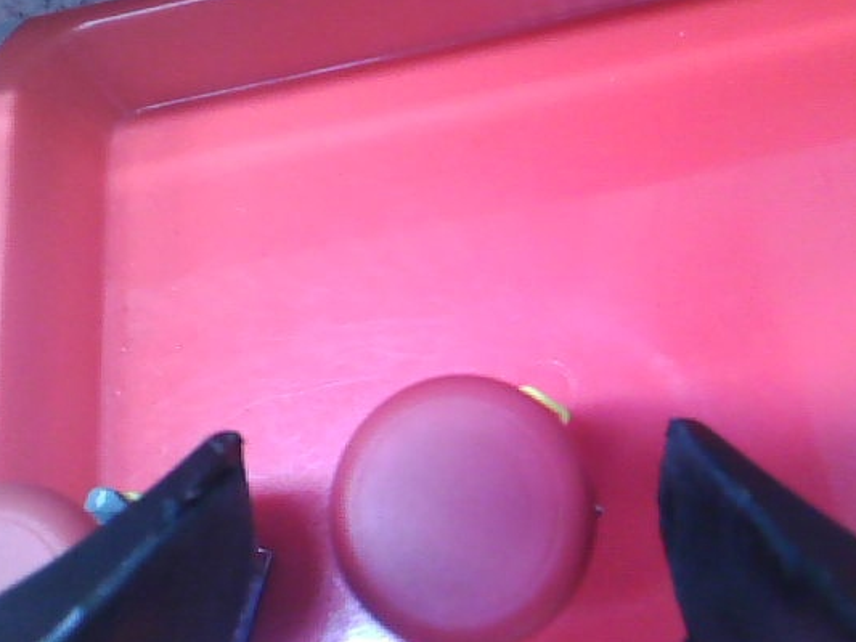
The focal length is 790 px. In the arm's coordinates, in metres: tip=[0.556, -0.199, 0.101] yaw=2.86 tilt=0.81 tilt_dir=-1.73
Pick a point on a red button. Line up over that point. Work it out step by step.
Red button: at (463, 506)
Where the gripper would land: (469, 487)
Error right in the picture ≈ 0.000 m
Error up in the picture ≈ -0.003 m
Picture right, in the arm's axes = (cos(yaw), sin(yaw)) = (cos(2.86), sin(2.86)) = (-0.961, 0.278)
Picture up, in the arm's axes = (-sin(yaw), cos(yaw)) = (-0.278, -0.961)
Move = error right * picture right + error up * picture up = 0.000 * (-0.961, 0.278) + (-0.003) * (-0.278, -0.961) = (0.001, 0.003) m
Target = tip + move = (0.556, -0.199) + (0.001, 0.003) = (0.557, -0.196) m
Length of the move = sqrt(0.001^2 + 0.003^2) = 0.003 m
Lined up to begin with (within 0.02 m)? 0.003 < 0.02, so yes
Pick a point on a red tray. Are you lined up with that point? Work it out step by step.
Red tray: at (267, 199)
Where the gripper would land: (469, 487)
Error right in the picture ≈ -0.064 m
Error up in the picture ≈ 0.094 m
Picture right, in the arm's axes = (cos(yaw), sin(yaw)) = (cos(2.86), sin(2.86)) = (-0.961, 0.278)
Picture up, in the arm's axes = (-sin(yaw), cos(yaw)) = (-0.278, -0.961)
Move = error right * picture right + error up * picture up = -0.064 * (-0.961, 0.278) + 0.094 * (-0.278, -0.961) = (0.035, -0.108) m
Target = tip + move = (0.556, -0.199) + (0.035, -0.108) = (0.591, -0.307) m
Length of the move = sqrt(0.035^2 + (-0.108)^2) = 0.114 m
Lined up (within 0.02 m)? 0.114 >= 0.02, so no
